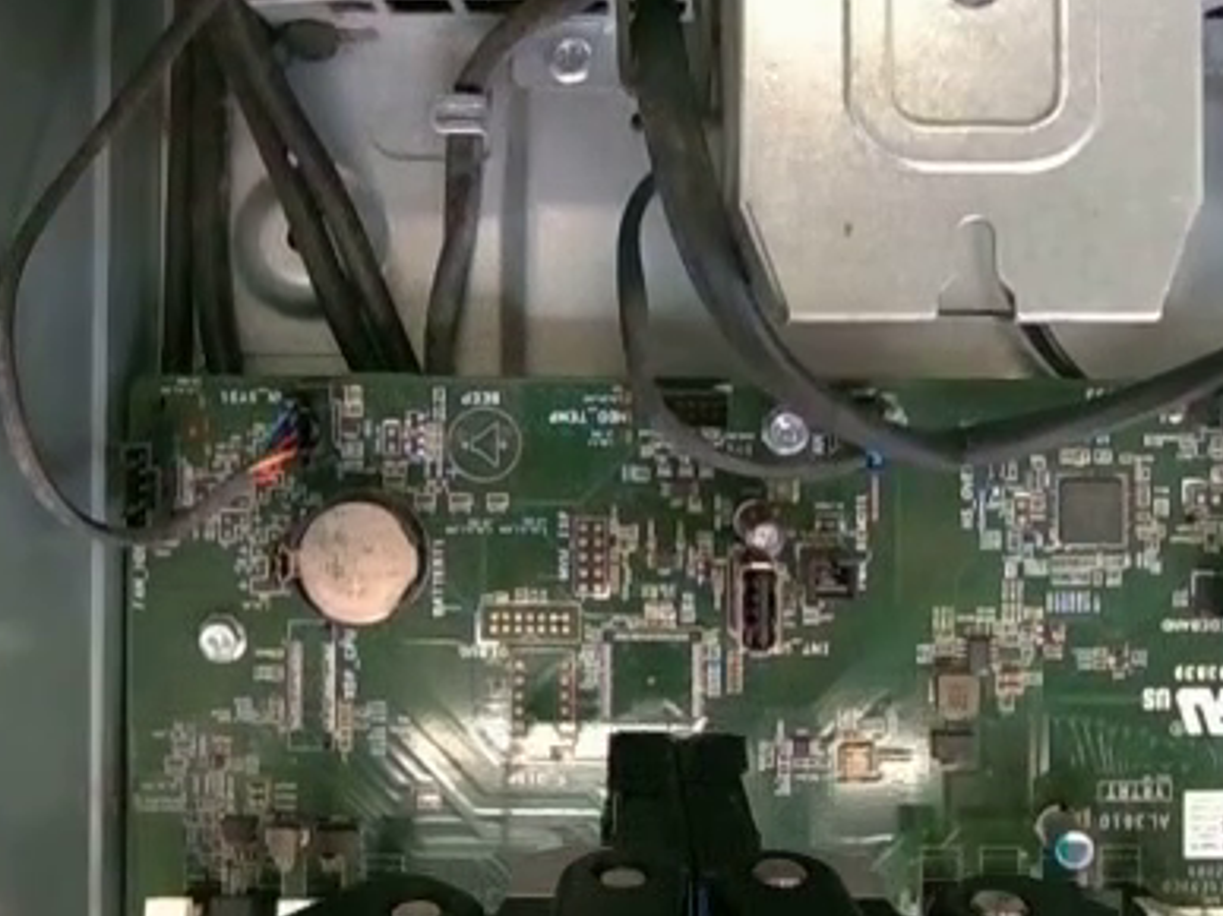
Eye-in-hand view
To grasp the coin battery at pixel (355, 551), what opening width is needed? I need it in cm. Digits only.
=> 2.1
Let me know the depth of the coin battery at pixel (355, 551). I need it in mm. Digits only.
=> 204
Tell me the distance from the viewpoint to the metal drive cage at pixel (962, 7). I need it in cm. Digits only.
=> 13.0
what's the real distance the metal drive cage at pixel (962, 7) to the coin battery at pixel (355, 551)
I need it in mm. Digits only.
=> 129
